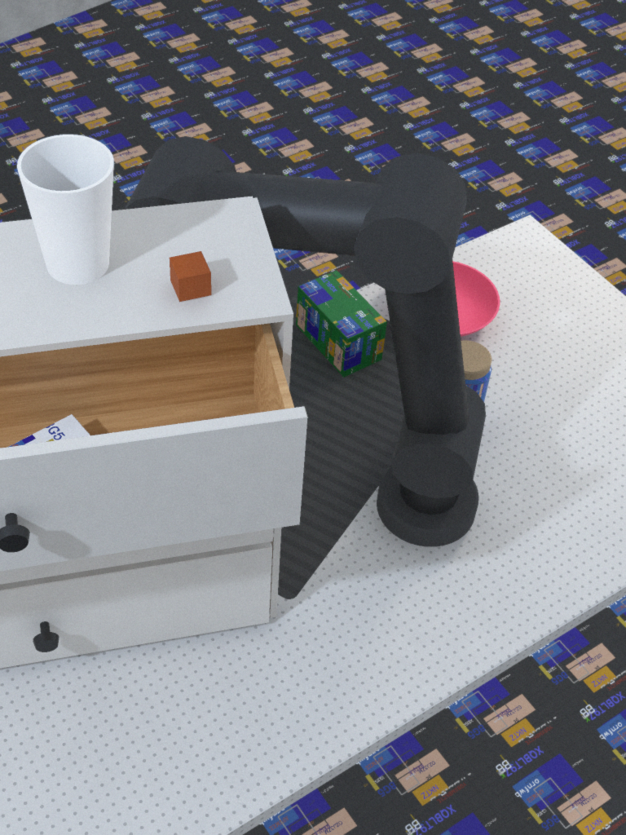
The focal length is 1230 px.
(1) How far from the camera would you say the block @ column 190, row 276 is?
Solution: Roughly 1.06 meters.
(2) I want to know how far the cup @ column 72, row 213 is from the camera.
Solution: Roughly 1.01 meters.
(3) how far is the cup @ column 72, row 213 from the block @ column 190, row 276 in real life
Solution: Roughly 0.11 meters.
